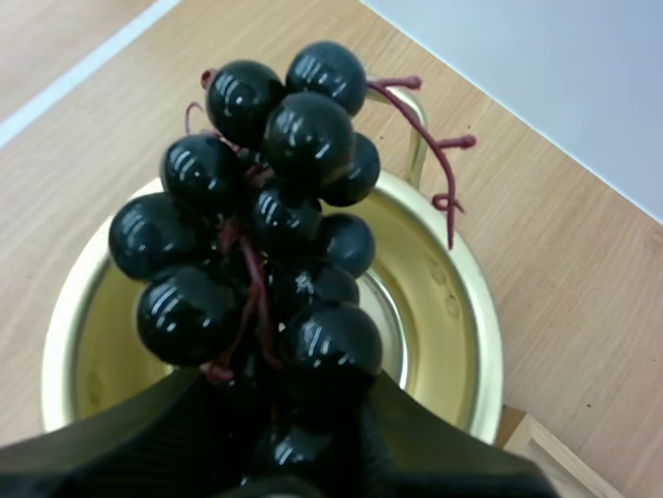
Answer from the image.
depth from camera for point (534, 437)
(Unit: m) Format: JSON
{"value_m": 0.185}
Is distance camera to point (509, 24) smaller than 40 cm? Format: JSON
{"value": true}
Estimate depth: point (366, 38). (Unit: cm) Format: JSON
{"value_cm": 26.4}
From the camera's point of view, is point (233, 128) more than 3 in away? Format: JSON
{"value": true}
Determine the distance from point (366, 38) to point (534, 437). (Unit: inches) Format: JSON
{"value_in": 9.9}
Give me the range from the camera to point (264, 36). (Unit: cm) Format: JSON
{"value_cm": 26.2}
